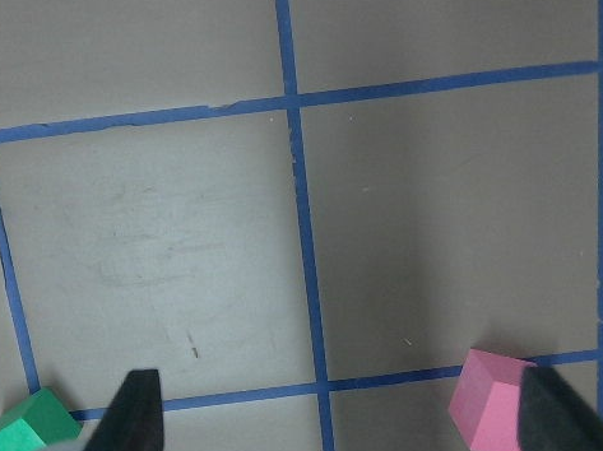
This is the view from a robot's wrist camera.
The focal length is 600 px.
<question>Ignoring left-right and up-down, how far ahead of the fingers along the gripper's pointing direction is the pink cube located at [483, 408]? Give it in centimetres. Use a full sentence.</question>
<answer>The axial distance from the jaws to the pink cube located at [483, 408] is 26.6 cm.</answer>
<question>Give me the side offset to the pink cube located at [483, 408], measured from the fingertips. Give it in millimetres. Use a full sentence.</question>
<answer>The side-to-side move that centers the gripper on the pink cube located at [483, 408] is 123 mm right.</answer>
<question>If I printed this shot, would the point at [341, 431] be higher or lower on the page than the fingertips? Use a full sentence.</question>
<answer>The point at [341, 431] is lower in the shot.</answer>
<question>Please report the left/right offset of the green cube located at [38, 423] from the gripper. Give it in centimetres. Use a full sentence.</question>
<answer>The lateral shift required before the jaws line up with the green cube located at [38, 423] is 21.8 cm left.</answer>
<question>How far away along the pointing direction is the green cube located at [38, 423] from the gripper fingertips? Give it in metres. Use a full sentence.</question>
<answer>The remaining forward travel before the fingers are even with the green cube located at [38, 423] is 0.269 m.</answer>
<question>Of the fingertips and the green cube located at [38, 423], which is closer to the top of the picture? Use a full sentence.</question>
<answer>The fingertips are nearer the top of the picture than the green cube located at [38, 423].</answer>
